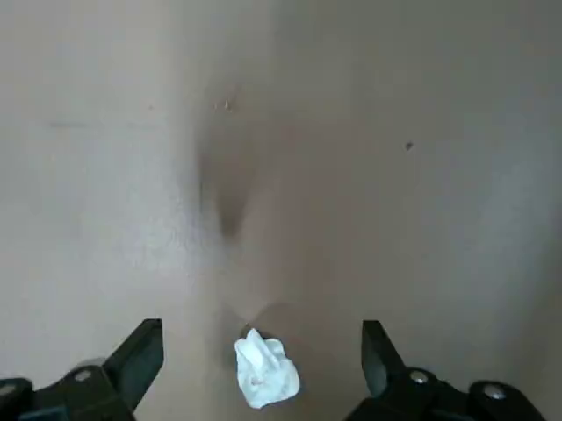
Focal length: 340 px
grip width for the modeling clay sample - 3.3 cm
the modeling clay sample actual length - 4.8 cm
